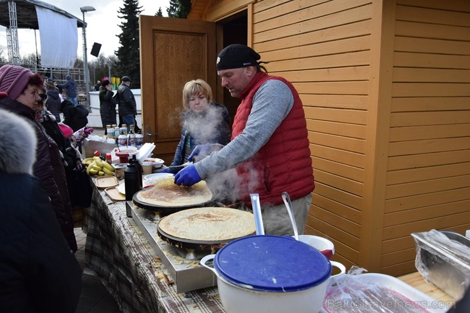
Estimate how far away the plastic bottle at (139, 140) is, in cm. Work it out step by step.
Edge pixels: (138, 129), (139, 148)
Physical span ≈ 25.0 cm
Span in the image = √((139 - 138)² + (148 - 129)²) = 19 px
Focal length ≈ 350 px
Distance = focal length · physical span / span in the image = 350 · 25.0 / 19 = 460.5 cm
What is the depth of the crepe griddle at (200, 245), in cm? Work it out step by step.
Edge pixels: (157, 227), (234, 239)
Physical span ≈ 34.4 cm
Span in the image = √((234 - 157)² + (239 - 227)²) = 78 px
Distance = focal length · physical span / span in the image = 350 · 34.4 / 78 = 154.4 cm
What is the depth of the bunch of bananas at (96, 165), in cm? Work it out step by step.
Edge pixels: (85, 167), (114, 167)
Physical span ≈ 31.9 cm
Span in the image = 114 - 85 = 29 px
Distance = focal length · physical span / span in the image = 350 · 31.9 / 29 = 385.0 cm
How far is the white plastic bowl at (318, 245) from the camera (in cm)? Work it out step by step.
Edge pixels: (299, 235), (332, 255)
Physical span ≈ 17.8 cm
Span in the image = √((332 - 299)² + (255 - 235)²) = 39 px
Distance = focal length · physical span / span in the image = 350 · 17.8 / 39 = 159.7 cm
